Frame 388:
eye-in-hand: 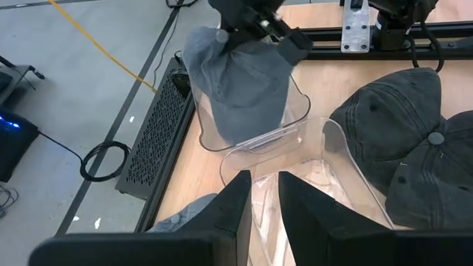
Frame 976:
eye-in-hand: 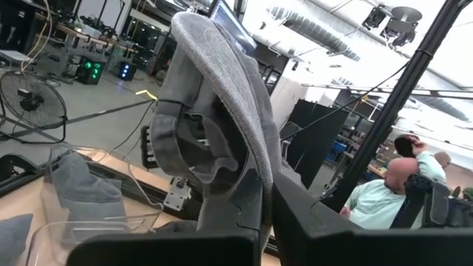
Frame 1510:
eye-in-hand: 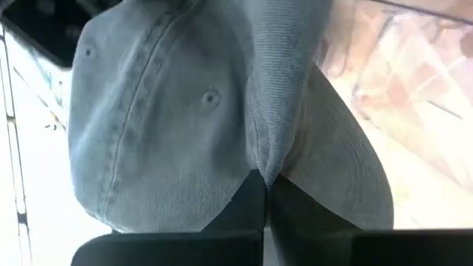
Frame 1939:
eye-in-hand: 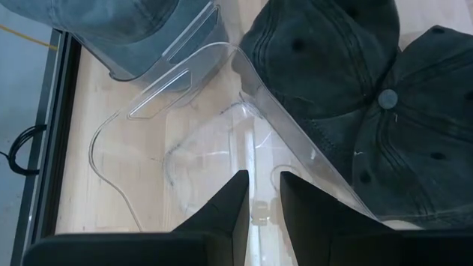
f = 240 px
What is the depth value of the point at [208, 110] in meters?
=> 0.321
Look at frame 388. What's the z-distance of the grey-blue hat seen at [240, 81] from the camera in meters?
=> 0.353
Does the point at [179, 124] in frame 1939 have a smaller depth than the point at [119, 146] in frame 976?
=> Yep.
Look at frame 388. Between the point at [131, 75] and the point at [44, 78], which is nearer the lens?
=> point at [131, 75]
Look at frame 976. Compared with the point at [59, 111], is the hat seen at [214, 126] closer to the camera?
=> Yep.
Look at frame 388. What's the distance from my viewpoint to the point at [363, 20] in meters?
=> 0.490
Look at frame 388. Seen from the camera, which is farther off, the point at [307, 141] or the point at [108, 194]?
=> point at [108, 194]
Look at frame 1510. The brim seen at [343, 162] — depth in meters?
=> 0.116
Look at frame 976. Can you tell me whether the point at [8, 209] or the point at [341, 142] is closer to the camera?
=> point at [8, 209]
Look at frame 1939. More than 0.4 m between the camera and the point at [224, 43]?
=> Nope.
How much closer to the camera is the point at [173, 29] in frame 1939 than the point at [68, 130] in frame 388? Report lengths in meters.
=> 1.655
